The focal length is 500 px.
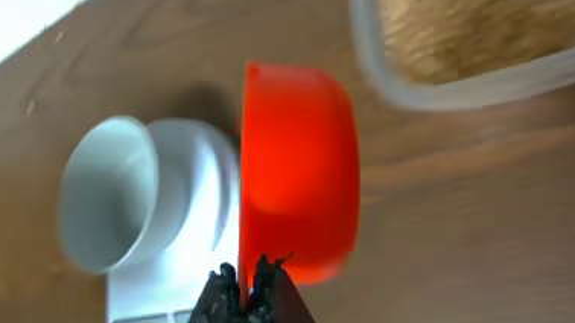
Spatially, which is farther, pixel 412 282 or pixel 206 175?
pixel 206 175

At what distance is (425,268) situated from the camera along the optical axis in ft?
1.038

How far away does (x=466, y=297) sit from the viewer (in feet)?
0.987

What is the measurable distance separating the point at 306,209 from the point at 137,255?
10.44 inches

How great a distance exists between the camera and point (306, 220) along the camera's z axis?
0.111 meters

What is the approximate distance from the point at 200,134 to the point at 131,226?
0.325ft

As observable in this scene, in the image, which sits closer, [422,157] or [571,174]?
[571,174]

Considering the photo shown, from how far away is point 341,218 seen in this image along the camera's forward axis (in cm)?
11.5

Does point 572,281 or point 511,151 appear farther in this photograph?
point 511,151

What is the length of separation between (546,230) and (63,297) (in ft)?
1.441

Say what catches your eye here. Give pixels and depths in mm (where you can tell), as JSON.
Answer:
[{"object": "red scoop", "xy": [301, 172], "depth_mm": 112}, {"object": "clear tub", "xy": [370, 6]}]

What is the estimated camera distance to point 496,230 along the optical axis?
11.82 inches

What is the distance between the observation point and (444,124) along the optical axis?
1.081 feet

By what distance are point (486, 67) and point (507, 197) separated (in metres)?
0.080

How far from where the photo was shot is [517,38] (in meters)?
0.265

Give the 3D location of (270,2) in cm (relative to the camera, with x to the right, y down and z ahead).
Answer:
(-1.6, -14.2, 43.3)

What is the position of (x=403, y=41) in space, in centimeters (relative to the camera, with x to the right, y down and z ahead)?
(6.7, -7.0, 29.5)

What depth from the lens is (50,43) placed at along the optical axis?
630 mm
